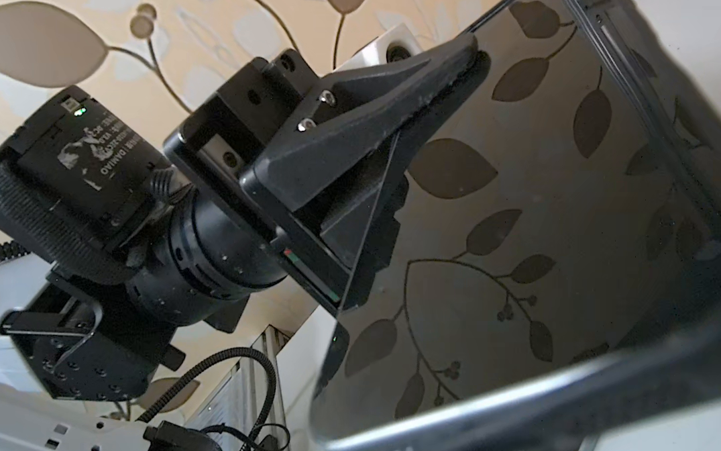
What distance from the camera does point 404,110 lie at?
0.142 meters

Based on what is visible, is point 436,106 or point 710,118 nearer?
point 710,118

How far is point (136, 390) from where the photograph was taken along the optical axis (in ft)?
0.807

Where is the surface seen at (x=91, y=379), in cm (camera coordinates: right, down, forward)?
(-13.1, 6.9, 24.3)

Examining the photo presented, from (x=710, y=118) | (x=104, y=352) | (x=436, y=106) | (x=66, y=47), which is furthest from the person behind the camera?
(x=66, y=47)

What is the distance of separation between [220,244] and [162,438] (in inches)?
11.84

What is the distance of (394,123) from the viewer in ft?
0.471

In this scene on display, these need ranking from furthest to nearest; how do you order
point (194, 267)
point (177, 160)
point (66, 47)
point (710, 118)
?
point (66, 47), point (194, 267), point (177, 160), point (710, 118)

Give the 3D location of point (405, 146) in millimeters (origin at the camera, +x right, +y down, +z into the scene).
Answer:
(14, -22, 131)

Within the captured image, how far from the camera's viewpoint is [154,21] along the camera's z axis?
588mm

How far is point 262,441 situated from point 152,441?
16.8 cm

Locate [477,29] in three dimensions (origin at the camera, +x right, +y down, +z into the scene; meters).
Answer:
(0.042, -0.065, 0.149)

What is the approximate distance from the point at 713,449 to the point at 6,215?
1.209 feet

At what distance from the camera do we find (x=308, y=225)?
0.541 ft

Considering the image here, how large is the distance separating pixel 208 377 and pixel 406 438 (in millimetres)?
767

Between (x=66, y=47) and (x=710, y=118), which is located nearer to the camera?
(x=710, y=118)

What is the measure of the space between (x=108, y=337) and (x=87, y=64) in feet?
1.602

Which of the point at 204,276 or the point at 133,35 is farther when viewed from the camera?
the point at 133,35

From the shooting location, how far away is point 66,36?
571 mm

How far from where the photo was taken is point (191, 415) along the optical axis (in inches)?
30.30

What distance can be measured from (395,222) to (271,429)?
532 mm

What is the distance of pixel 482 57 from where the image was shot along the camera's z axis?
5.19 inches

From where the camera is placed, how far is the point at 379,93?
17.1 cm
